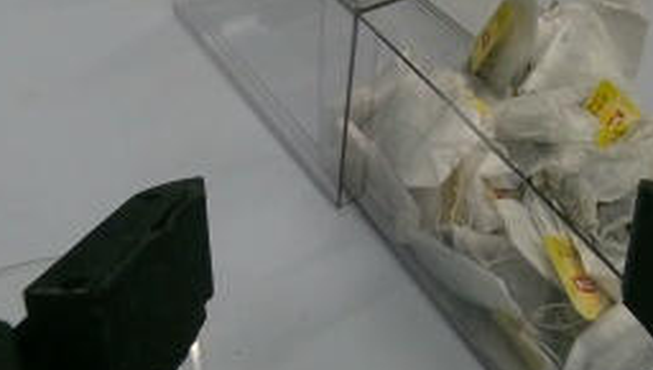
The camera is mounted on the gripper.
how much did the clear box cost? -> can't tell from the photo
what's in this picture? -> a clear plastic box with a pile of tea bags in it on a pale surface, with black gripper fingers at the edges of the view.
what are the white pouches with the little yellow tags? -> they're tea bags.
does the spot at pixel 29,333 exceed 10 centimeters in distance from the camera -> no
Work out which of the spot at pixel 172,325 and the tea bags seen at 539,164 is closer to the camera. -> the spot at pixel 172,325
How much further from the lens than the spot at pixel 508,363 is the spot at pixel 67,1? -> 15.4 centimeters
